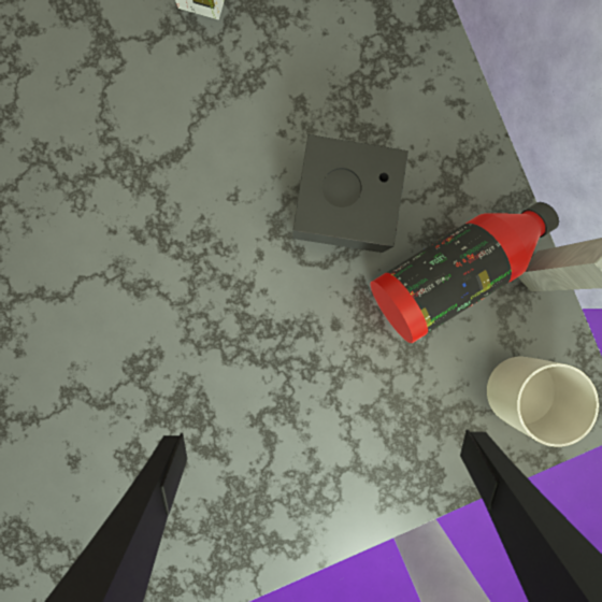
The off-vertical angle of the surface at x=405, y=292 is 68°.
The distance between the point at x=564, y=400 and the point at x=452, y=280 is 18 centimetres.
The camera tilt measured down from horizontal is 89°.
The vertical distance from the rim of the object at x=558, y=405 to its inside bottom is 5 centimetres.
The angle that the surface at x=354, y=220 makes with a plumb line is 90°.
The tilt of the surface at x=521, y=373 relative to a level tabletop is 90°.
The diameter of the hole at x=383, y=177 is 1 centimetre.
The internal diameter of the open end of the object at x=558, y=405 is 7 centimetres.
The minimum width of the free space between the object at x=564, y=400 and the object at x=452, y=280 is 7 centimetres.
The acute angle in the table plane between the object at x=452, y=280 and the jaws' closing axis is 31°.
